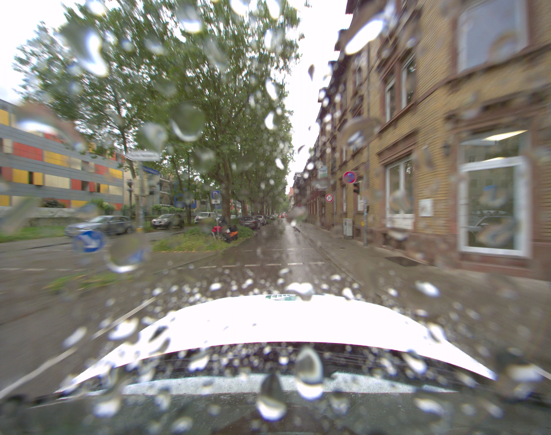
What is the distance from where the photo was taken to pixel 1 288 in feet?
14.9

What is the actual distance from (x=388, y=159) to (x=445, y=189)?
9.69 feet

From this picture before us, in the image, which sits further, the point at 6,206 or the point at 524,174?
the point at 6,206

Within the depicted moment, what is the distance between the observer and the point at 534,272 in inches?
173

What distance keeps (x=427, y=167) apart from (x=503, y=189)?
5.48ft

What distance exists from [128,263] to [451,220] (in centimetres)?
886

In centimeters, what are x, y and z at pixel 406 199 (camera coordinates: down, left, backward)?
(-60, -456, -742)

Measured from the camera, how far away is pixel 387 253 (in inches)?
292

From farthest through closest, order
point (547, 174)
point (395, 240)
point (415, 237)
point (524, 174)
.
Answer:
point (395, 240) → point (415, 237) → point (524, 174) → point (547, 174)

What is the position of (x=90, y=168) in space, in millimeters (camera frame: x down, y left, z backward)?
(-6667, 26872, -29314)

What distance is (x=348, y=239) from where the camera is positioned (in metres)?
11.9

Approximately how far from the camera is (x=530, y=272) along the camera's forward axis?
443 cm

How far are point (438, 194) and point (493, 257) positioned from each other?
187cm

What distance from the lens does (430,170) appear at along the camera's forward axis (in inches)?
230

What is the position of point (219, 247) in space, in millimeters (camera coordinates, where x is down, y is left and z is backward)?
(1504, 2943, -10171)

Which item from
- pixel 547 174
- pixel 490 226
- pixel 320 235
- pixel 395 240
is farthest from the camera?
pixel 320 235

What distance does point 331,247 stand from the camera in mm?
9693

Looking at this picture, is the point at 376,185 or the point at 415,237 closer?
the point at 415,237

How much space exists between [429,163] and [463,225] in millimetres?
1897

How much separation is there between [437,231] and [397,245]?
6.74ft

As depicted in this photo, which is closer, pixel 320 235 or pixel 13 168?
pixel 320 235

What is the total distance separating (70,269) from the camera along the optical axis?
5167mm

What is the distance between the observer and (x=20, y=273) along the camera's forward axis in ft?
15.4
